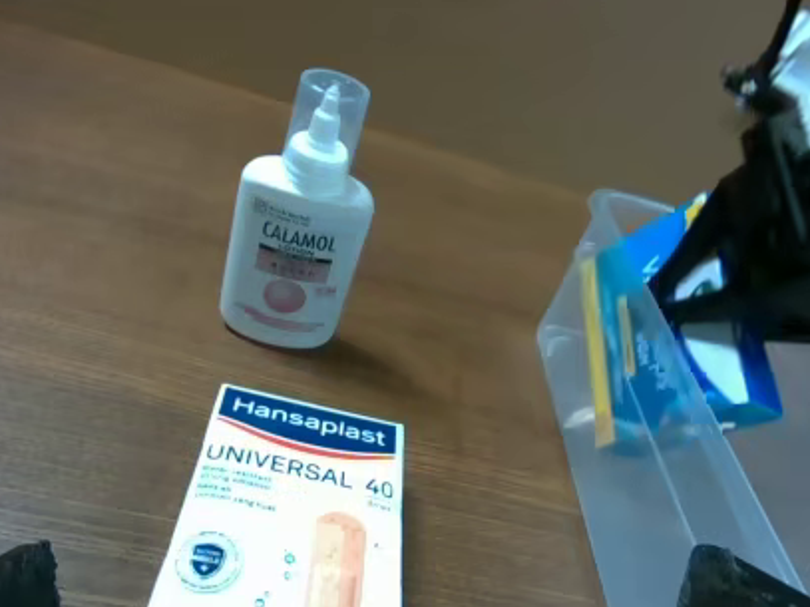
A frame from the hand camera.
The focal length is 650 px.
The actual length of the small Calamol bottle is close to 138 millimeters.
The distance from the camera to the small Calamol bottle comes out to 287 millimeters.
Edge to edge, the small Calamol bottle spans 61 millimeters.
